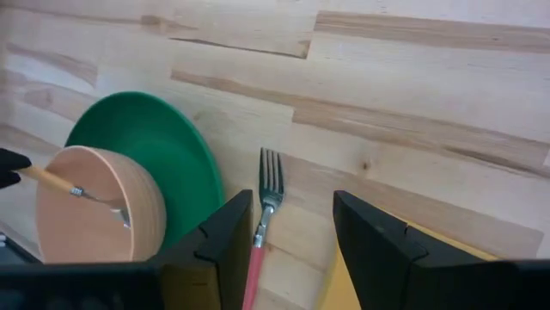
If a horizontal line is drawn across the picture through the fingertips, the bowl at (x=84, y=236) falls below it.
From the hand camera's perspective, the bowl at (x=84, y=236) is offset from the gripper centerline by 15.0 centimeters down.
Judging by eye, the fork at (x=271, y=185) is 26.8 centimeters from the camera.
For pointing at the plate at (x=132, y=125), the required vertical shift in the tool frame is down.
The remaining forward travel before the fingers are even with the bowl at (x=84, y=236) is 17.8 centimeters.
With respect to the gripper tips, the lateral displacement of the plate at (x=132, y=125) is 17.7 centimeters left.
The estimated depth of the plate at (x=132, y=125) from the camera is 32.8 centimeters.
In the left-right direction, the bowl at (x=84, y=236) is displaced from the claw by 23.5 centimeters left.
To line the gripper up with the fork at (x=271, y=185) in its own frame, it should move 1.3 centimeters left and 6.5 centimeters down.
